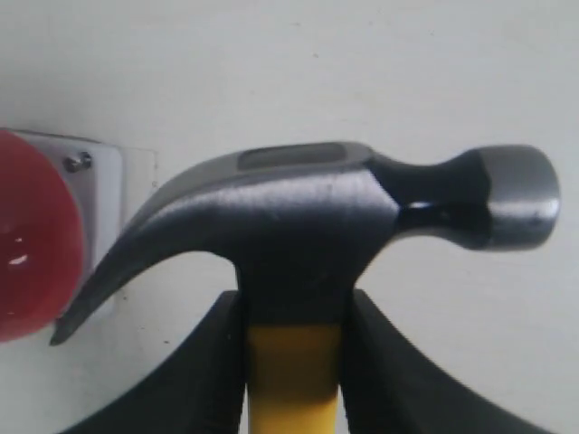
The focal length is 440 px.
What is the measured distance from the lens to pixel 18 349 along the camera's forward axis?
25.0cm

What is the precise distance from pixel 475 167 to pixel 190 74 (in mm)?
159

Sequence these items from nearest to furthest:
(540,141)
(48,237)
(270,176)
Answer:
(270,176), (48,237), (540,141)

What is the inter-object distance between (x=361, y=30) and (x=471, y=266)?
12.1cm

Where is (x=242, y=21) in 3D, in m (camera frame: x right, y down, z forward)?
(-0.022, -0.083, 0.210)

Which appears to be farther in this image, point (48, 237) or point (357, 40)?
point (357, 40)

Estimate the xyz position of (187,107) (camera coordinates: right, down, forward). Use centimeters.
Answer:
(-4.9, -4.5, 21.9)

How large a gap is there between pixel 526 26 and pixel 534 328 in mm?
138

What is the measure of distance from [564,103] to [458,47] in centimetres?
5.3

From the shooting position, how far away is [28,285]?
180 millimetres

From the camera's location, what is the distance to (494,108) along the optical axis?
0.202 metres

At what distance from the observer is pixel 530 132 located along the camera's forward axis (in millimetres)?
201

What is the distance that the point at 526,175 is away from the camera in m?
0.092

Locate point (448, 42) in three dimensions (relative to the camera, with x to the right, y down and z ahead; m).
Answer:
(0.071, -0.070, 0.200)

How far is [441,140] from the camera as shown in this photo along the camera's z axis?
0.206 meters

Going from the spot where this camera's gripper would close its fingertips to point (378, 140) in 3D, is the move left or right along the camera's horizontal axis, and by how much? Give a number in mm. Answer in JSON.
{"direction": "right", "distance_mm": 41}

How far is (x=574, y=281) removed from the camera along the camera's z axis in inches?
8.15

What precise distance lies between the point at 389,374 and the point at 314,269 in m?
0.027

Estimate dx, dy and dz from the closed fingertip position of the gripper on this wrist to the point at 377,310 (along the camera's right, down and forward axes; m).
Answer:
(0.019, -0.008, -0.017)

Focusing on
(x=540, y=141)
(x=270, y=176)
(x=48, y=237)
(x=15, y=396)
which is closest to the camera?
(x=270, y=176)

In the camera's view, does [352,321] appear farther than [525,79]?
No

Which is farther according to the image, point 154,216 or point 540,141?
point 540,141

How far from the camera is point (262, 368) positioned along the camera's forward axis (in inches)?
4.21

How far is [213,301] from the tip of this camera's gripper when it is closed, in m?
0.120

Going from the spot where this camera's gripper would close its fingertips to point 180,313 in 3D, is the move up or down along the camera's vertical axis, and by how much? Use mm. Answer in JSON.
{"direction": "down", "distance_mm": 26}

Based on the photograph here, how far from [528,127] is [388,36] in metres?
0.075

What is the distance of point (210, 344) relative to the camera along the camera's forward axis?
0.087 metres
